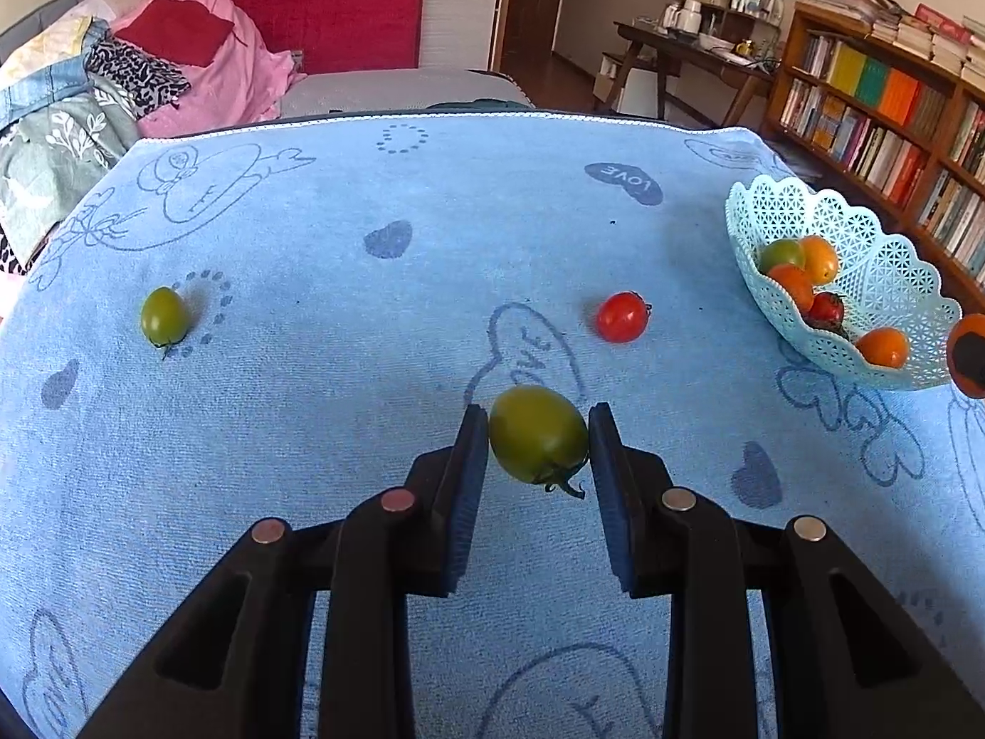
Operator: Let me know the depth of the green tomato at [537, 432]. Give it in millimeters. No need to be exact. Number only.
Robot: 114
Operator: Would a 70 mm slot accommodate the red tomato at [621, 317] widthwise? Write 1 for yes and 0 for no.
Robot: 1
Operator: Say which is nearer to the lens: the pale lattice basket at [892, 275] or the blue towel at [329, 404].
Robot: blue towel
Operator: For this image, determine the depth of the red tomato at [621, 317]. Give it in millimeters. No need to be exact. Number only.
Robot: 222
